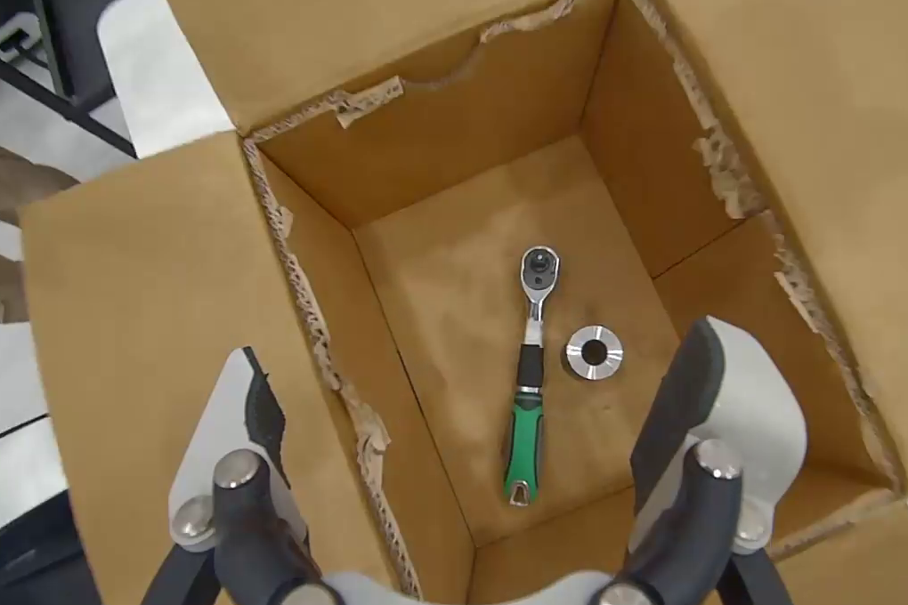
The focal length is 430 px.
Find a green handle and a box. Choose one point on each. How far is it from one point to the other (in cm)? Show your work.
Green handle: at (524, 440), depth ≈ 32.8 cm
Box: at (766, 124), depth ≈ 20.7 cm
Difference in the image plane ≈ 22.4 cm
Depth difference = 32.8 - 20.7 = 12.1 cm
Total distance = √(difference in the image plane² + depth difference²) = √(22.4² + 12.1²) = 25.5 cm
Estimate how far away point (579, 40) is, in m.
0.270
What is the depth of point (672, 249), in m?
0.302
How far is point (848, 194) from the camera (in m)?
0.199
